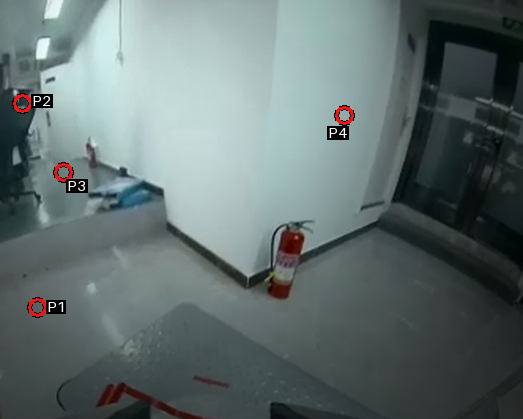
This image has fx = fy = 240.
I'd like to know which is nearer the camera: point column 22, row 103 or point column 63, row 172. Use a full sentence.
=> Between point column 22, row 103 and point column 63, row 172, the one that comes first in depth is point column 22, row 103.
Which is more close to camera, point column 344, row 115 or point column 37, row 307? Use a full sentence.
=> Out of point column 344, row 115 and point column 37, row 307, closest to the camera is point column 37, row 307.
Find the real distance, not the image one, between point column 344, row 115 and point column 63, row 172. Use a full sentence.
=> In the real scene, point column 344, row 115 and point column 63, row 172 are separated by 11.4ft, point to point.
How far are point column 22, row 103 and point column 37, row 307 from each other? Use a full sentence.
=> The real-world distance between point column 22, row 103 and point column 37, row 307 is approximately 5.5ft.
